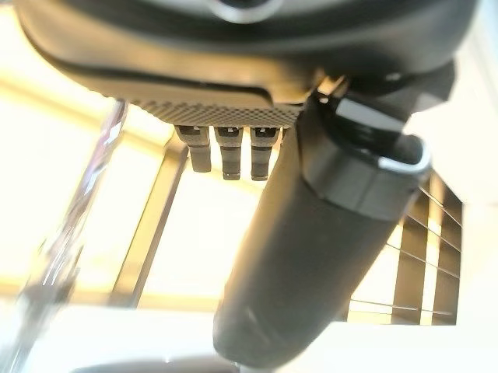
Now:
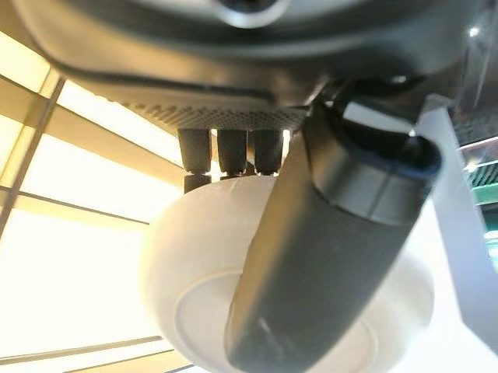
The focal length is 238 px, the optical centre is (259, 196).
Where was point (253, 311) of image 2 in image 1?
moved
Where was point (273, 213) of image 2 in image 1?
moved
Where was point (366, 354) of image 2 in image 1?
out of view
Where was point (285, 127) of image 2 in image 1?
on the gripper
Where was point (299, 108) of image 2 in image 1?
on the gripper
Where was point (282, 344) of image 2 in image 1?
moved
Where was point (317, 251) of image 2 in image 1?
moved
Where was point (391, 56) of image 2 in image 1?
on the gripper
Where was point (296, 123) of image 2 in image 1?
on the gripper
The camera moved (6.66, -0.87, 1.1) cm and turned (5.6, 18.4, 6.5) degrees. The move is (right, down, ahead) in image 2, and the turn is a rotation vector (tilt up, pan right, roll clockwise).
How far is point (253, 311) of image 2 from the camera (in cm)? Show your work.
Same point in image 1: it moved, so can't triangulate
Estimated depth ≈ 7.7 cm
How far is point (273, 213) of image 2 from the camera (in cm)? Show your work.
Same point in image 1: it moved, so can't triangulate
Estimated depth ≈ 7.1 cm
